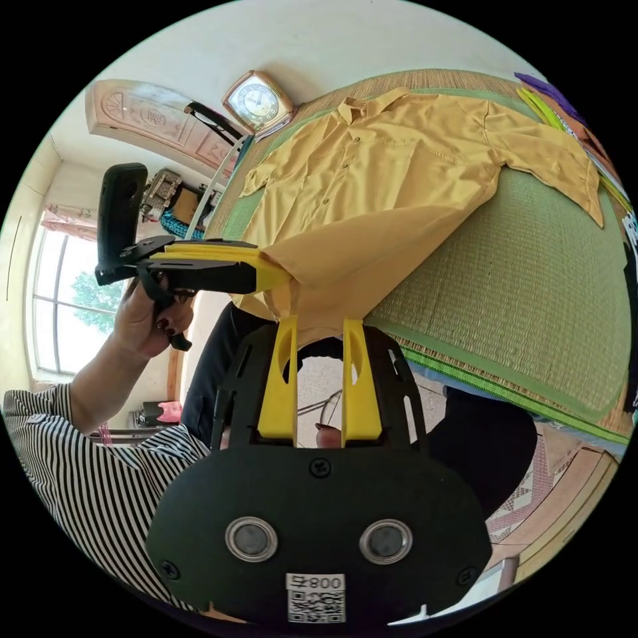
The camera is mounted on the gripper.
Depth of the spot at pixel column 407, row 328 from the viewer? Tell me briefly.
Depth: 7.6 inches.
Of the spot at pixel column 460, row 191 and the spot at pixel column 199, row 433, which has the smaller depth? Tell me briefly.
The spot at pixel column 460, row 191.
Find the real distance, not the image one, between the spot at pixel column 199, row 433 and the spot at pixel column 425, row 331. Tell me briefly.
~14.2 inches
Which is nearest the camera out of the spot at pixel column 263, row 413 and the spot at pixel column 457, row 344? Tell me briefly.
Should be the spot at pixel column 263, row 413.
